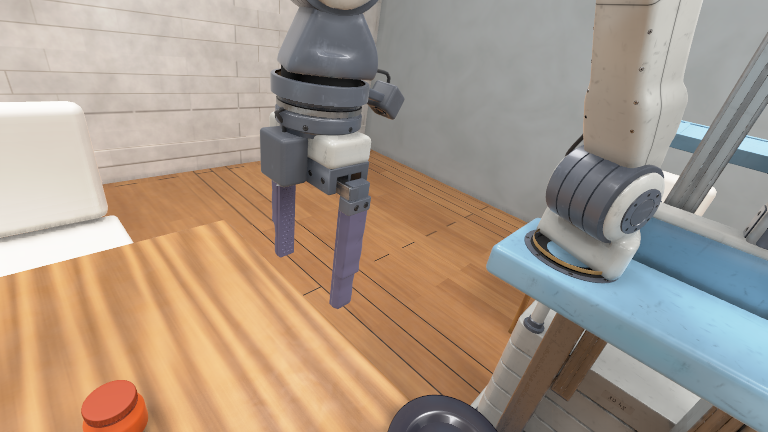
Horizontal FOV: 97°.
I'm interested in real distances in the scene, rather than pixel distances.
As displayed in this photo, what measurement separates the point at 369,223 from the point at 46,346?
1.99m

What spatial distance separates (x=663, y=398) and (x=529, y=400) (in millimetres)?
278

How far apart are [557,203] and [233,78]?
2.82m

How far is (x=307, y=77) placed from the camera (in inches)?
8.67

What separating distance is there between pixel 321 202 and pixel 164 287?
6.538ft

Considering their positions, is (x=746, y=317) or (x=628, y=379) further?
(x=628, y=379)

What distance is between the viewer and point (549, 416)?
2.944ft

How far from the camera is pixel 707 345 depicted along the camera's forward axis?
1.224 ft

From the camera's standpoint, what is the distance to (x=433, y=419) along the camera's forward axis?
493mm

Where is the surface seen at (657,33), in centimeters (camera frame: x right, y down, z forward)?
(25.0, -16.7, 31.3)

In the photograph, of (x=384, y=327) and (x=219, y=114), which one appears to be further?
(x=219, y=114)

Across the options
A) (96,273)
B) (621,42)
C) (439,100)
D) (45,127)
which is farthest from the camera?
(439,100)

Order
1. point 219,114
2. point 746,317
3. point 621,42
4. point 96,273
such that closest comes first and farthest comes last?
point 621,42 < point 746,317 < point 96,273 < point 219,114

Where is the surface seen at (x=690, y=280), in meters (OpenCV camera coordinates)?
(0.438, 0.092, 0.490)

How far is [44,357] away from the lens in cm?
49.2

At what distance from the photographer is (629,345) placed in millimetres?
402

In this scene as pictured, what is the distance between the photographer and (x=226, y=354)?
541mm

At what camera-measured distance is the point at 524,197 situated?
9.333 feet

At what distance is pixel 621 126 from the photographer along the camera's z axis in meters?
0.38

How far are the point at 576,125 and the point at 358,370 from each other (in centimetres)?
253.3

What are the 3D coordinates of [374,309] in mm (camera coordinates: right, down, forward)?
(-48, 468, 1715)

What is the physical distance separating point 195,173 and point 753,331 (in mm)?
3048
